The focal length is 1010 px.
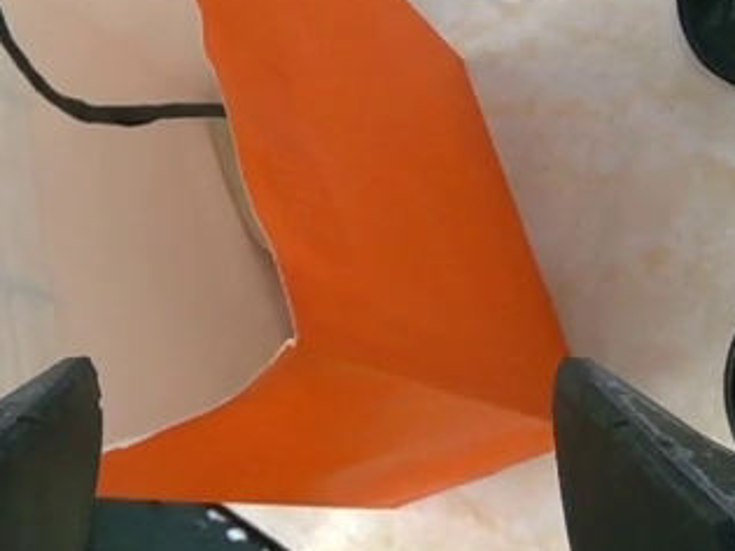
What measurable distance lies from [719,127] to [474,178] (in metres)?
0.120

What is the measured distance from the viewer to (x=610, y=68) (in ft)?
1.631

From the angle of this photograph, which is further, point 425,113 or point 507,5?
point 507,5

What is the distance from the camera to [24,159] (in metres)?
0.350

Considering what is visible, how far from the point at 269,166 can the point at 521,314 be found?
0.648ft

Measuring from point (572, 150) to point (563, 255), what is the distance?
0.053 meters

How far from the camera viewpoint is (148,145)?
0.434 metres

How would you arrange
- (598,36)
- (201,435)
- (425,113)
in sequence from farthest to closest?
(598,36) → (425,113) → (201,435)

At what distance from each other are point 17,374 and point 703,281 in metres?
0.296

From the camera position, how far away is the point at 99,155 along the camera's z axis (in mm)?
391

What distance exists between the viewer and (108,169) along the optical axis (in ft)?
1.295

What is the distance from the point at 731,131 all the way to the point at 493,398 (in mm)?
194

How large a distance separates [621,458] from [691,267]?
36.6 cm

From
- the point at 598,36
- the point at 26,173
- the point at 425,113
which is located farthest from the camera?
the point at 598,36

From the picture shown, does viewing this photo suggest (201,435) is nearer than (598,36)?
Yes

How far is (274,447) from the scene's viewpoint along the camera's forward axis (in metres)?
0.299

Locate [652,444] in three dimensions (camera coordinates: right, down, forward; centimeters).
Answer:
(3.0, 1.8, 10.8)

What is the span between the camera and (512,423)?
1.288 ft

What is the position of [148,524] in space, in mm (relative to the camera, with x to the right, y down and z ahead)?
(-122, 138, 565)

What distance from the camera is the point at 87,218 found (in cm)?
36.9

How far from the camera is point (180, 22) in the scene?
41.5cm

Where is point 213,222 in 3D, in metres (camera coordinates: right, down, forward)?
(-0.071, -0.024, 0.463)
